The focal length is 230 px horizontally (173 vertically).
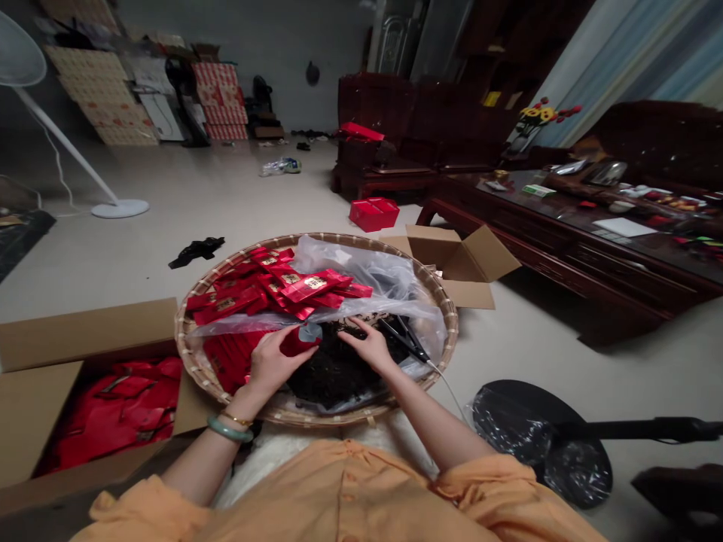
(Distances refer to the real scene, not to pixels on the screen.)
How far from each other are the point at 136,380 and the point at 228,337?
0.412 m

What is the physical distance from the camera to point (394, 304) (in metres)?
0.530

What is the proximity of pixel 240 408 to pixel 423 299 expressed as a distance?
0.513 metres

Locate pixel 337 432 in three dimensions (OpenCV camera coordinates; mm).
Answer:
(-51, 450, 495)

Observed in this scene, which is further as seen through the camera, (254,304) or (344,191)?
(344,191)

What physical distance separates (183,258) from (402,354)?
137.0 cm

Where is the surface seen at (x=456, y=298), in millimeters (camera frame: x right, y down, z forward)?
(355, 135, 916)

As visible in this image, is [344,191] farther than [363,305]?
Yes

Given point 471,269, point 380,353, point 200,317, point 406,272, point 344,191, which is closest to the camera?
point 380,353

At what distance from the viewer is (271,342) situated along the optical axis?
370 millimetres

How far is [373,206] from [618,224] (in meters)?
1.264

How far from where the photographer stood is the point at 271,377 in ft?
1.155

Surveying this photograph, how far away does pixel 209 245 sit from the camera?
1.348 meters

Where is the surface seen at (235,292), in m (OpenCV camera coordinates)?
(-0.308, 0.070, 0.552)

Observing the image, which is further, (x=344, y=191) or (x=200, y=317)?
(x=344, y=191)

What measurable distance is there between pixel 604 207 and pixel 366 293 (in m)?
1.597

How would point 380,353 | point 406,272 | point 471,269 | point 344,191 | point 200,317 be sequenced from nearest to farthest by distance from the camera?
1. point 380,353
2. point 200,317
3. point 406,272
4. point 471,269
5. point 344,191

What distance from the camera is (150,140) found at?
3119 millimetres

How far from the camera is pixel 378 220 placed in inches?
66.60

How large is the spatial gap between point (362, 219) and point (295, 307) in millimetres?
1343

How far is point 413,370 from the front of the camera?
1.650 ft

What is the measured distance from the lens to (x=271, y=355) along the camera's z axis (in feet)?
1.183

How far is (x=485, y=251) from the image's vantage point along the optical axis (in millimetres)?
1065
